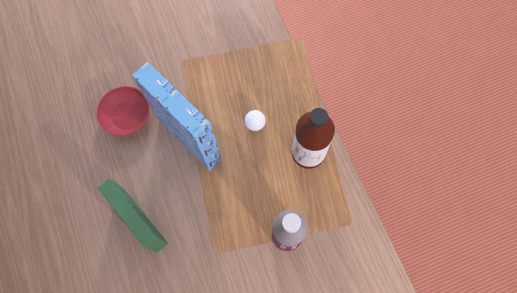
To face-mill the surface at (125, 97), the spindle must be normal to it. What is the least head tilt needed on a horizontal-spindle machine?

51 degrees.

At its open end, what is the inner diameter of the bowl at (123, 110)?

10.6 cm.

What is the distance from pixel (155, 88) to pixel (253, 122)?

23.5 cm.

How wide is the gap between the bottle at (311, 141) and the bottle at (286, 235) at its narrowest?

11.3 cm.

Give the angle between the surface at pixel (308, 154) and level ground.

90 degrees.

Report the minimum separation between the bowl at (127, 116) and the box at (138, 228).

10.8 cm.

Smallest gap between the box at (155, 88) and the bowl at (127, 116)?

1.5 cm.

